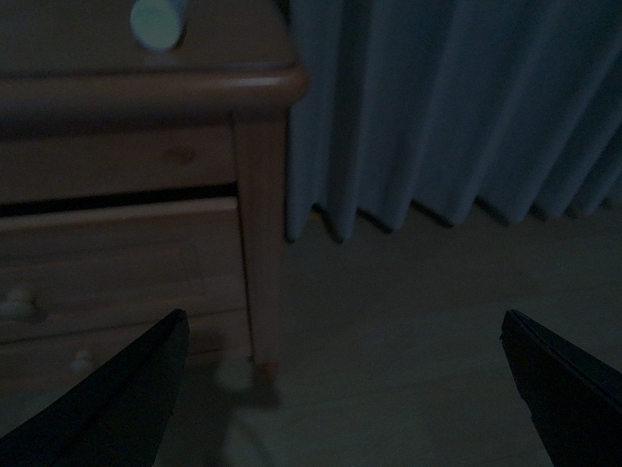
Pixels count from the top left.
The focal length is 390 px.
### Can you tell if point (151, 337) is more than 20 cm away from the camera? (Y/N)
N

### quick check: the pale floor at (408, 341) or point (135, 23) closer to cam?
point (135, 23)

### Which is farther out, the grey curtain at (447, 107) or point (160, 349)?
the grey curtain at (447, 107)

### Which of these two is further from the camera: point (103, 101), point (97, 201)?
point (97, 201)

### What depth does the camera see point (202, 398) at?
59.6 cm

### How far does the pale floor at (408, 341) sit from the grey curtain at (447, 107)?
41.7 cm

